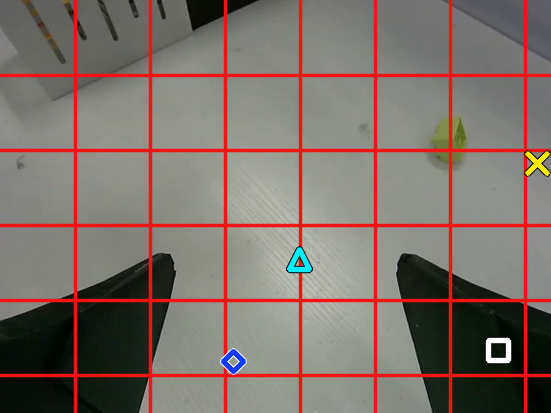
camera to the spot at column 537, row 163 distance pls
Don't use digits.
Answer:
three hundred seventy-five millimetres
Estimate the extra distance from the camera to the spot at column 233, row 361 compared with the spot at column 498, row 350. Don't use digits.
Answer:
two hundred eight millimetres
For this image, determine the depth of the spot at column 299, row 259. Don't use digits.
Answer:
three hundred twenty-six millimetres
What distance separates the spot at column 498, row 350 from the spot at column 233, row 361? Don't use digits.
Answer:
two hundred thirty-nine millimetres
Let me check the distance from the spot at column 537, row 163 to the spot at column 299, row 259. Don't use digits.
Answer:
two hundred sixty-eight millimetres
